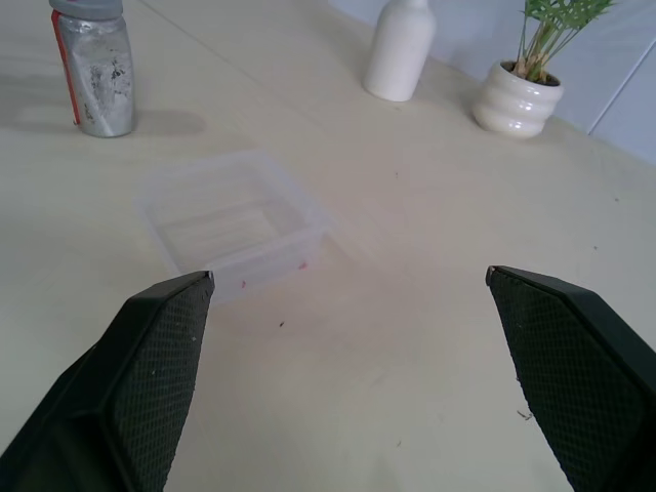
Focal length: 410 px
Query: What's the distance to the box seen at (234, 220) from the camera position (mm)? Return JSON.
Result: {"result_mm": 319}
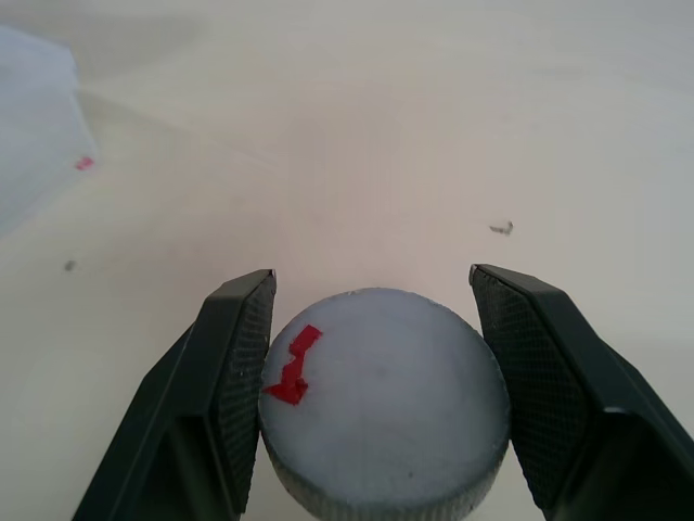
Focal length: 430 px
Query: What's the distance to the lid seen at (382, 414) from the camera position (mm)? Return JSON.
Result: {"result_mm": 71}
